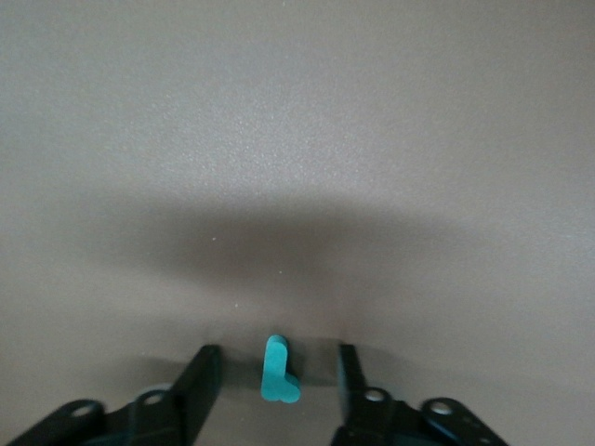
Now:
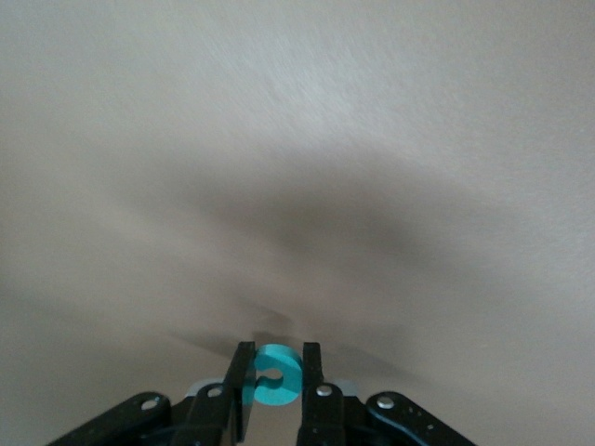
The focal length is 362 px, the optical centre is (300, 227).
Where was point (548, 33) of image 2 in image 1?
[516, 161]
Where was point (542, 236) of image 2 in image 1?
[561, 336]
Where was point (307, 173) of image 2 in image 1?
[327, 329]
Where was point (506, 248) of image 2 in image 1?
[531, 354]
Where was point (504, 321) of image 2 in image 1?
[549, 425]
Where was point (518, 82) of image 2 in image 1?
[502, 206]
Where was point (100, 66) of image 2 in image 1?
[101, 271]
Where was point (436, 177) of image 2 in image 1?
[450, 304]
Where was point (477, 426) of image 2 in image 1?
out of view
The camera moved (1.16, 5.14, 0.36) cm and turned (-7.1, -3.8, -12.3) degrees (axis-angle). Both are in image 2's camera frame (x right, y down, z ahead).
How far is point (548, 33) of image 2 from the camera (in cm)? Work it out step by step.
Same point in image 1: (516, 161)
Lens distortion: small
Corrected for the turn = (516, 161) rotated by (7.1, 3.8, 12.3) degrees = (570, 164)
Parallax in y = 164 − 33 = 131 px
Pixels from centre = 164 − 227 = -63 px
Depth = (focal length × move down − pixels from centre × move ahead) / parallax = (362 × 5.14 − (-63) × 0.36) / 131 = (1860.68 − (-22.68)) / 131 = 1883.36 / 131 = 14.4 cm
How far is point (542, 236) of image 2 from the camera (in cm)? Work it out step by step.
Same point in image 1: (561, 336)
Lens distortion: small
Corrected for the turn = (561, 336) rotated by (7.1, 3.8, 12.3) degrees = (563, 348)
Parallax in y = 348 − 236 = 112 px
Pixels from centre = 348 − 227 = 121 px
Depth = (focal length × move down − pixels from centre × move ahead) / parallax = (362 × 5.14 − 121 × 0.36) / 112 = (1860.68 − 43.56) / 112 = 1817.12 / 112 = 16.2 cm
